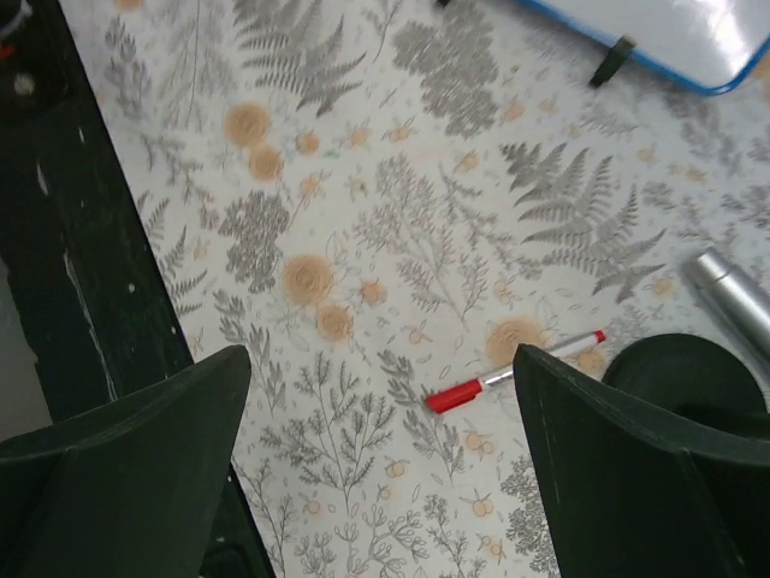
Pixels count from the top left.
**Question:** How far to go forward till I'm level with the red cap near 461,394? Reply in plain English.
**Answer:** Approximately 0.088 m.

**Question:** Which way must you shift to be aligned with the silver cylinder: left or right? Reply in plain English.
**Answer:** My answer: right.

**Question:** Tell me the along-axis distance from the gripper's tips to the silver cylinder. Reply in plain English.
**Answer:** About 0.132 m.

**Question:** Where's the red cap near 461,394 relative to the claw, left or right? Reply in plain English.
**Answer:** Right, judging by the image.

